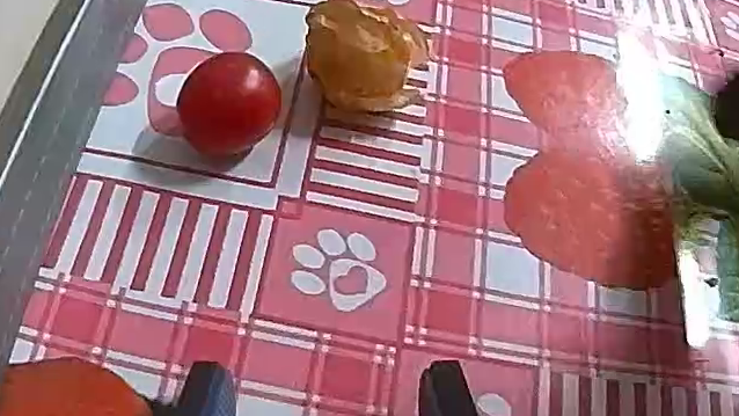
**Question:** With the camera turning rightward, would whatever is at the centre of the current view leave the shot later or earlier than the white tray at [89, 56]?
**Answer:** later

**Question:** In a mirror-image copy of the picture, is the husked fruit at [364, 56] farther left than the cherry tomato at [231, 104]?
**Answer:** yes

